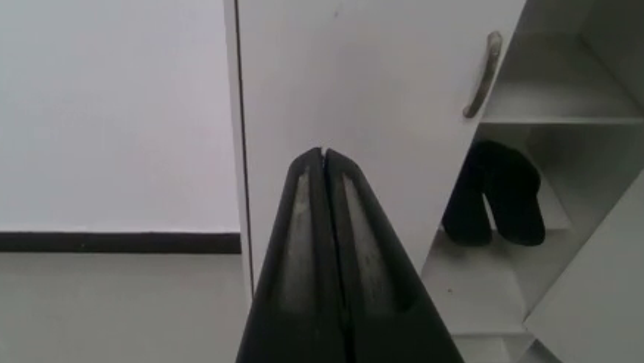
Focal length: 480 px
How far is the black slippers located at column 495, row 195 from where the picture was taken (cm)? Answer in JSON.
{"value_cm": 77.1}
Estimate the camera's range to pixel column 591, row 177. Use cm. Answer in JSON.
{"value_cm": 71.2}
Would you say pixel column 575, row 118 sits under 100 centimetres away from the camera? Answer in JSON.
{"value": true}
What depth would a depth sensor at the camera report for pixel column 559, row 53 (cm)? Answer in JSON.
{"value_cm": 70.2}
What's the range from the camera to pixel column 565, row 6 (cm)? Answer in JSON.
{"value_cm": 71.8}
